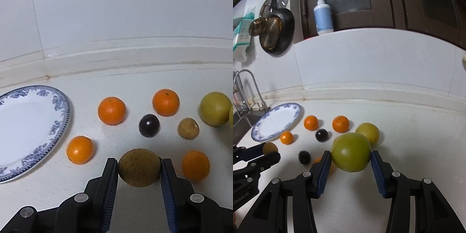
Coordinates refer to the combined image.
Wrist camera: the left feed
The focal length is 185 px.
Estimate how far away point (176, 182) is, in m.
0.09
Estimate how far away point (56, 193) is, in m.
0.18
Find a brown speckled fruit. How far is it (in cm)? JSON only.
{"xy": [139, 168], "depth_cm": 10.7}
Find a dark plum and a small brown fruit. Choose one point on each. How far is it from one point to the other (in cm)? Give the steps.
Dark plum: pixel (149, 125), depth ≈ 23.7 cm
Small brown fruit: pixel (188, 127), depth ≈ 23.1 cm
Gap across the image ≈ 5.0 cm
Depth gap = 23.7 - 23.1 = 0.6 cm
Straight-line distance = sqrt(gap across the image^2 + depth gap^2) = sqrt(5.0^2 + 0.6^2) = 5.0 cm
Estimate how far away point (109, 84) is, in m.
0.35
